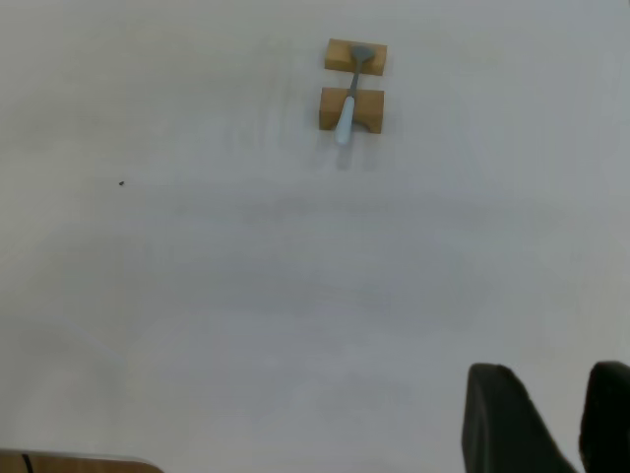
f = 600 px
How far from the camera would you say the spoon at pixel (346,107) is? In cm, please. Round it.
57 cm.

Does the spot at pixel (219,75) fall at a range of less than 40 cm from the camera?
No.

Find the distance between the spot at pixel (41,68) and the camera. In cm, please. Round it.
62 cm.

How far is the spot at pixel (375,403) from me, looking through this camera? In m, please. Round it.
0.46 m.

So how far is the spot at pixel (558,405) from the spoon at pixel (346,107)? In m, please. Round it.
0.31 m.

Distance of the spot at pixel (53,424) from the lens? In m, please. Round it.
0.45 m.

